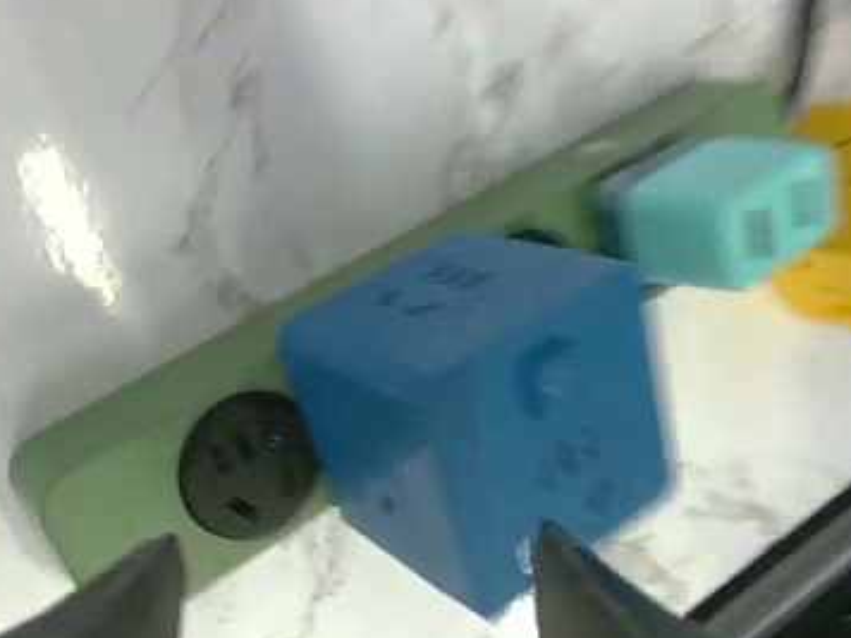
<question>If something struck the green power strip on its right as seen in the photo, would the green power strip move toward the middle or the edge of the frame?</question>
<answer>The edge</answer>
<question>With pixel x increasing to the right, is the image centre's x minus the green power strip's x-coordinate positive or negative?</question>
<answer>Positive</answer>
<question>To come at the teal USB block at [720, 211] from its side facing the gripper, should you approach it from its right or left, in the camera's view?</question>
<answer>Left</answer>
<question>What sign is the teal USB block at [720, 211]'s horizontal offset from centre if rightward counts as positive, negative or positive?</question>
<answer>Positive</answer>
<question>If pixels are streamed from the bottom row upward, does the teal USB block at [720, 211] arrive after the green power strip?</question>
<answer>Yes</answer>
